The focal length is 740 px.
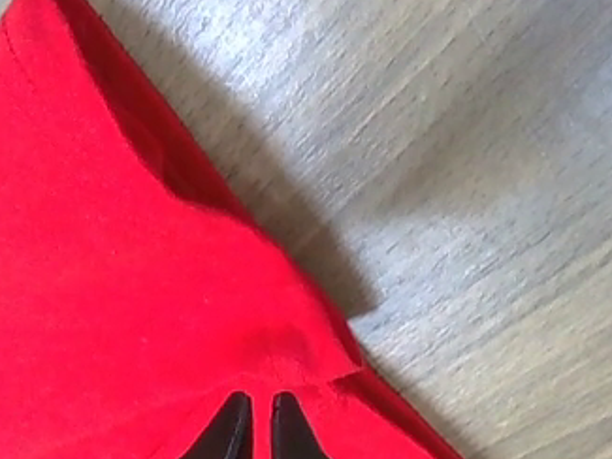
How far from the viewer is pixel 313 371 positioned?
178 mm

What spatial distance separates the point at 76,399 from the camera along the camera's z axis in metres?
0.20

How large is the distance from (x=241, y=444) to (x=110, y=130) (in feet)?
0.23

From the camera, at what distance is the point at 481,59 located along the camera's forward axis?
0.485 feet

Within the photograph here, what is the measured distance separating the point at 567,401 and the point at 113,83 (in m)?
0.13

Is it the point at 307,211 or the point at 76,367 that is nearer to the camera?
the point at 307,211

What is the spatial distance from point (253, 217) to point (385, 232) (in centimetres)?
3.1

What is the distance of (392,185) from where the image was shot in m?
0.16

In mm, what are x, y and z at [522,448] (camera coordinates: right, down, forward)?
(57, 57, 190)

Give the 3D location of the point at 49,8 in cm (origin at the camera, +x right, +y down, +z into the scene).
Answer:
(-5.1, -4.3, 14.9)

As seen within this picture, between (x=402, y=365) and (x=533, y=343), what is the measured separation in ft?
0.11

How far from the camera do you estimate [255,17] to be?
0.15m

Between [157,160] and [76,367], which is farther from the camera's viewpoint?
[76,367]

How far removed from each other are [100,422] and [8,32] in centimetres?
10.7

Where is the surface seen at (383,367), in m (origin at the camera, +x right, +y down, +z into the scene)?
(0.020, 0.035, 0.187)

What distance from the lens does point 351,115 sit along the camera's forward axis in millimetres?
159

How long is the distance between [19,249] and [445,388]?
111mm

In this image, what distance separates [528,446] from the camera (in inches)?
7.44

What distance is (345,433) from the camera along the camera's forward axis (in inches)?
7.46

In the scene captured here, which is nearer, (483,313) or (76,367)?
(483,313)

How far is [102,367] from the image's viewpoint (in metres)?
0.20
